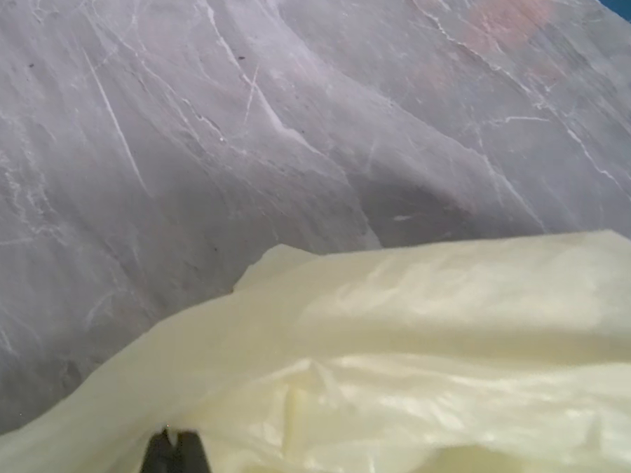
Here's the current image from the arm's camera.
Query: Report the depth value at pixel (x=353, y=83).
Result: Looking through the camera, pixel (x=353, y=83) is about 262mm away.
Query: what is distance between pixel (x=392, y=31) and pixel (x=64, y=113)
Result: Taking depth into account, pixel (x=392, y=31) and pixel (x=64, y=113) are 207mm apart.
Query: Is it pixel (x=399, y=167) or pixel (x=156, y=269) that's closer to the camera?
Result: Of pixel (x=399, y=167) and pixel (x=156, y=269), the one in front from the camera's view is pixel (x=156, y=269).
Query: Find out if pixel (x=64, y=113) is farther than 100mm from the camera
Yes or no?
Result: Yes.
